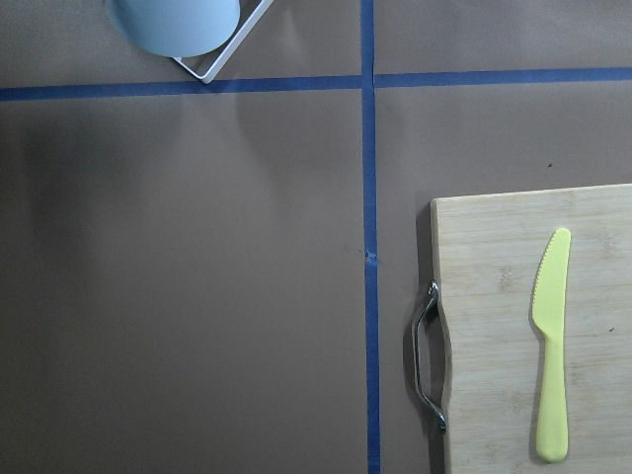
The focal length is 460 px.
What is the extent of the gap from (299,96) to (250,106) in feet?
0.12

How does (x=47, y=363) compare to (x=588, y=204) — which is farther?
(x=47, y=363)

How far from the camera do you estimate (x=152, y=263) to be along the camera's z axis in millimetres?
342

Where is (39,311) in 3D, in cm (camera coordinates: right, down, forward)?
(-20.7, 5.4, 34.3)

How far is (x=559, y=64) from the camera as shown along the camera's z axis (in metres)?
0.34

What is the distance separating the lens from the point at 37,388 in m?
0.35

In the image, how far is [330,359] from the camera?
13.59 inches

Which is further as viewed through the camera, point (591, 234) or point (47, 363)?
point (47, 363)

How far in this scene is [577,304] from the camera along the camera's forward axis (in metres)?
0.33

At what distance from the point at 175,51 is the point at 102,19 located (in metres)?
0.14

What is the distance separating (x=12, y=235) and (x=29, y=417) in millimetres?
138

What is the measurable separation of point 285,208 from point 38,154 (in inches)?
7.39

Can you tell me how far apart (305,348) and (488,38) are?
0.27 metres

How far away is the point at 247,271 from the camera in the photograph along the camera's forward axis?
342 mm

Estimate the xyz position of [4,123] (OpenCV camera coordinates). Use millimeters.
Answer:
(-231, -86, 339)

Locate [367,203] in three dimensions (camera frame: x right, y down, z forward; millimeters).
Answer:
(38, -27, 340)

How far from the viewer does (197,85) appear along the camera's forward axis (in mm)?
338

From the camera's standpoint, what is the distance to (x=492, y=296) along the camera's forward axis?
0.33 m

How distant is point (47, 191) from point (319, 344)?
0.760 feet

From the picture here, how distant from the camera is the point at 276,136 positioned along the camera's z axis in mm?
339
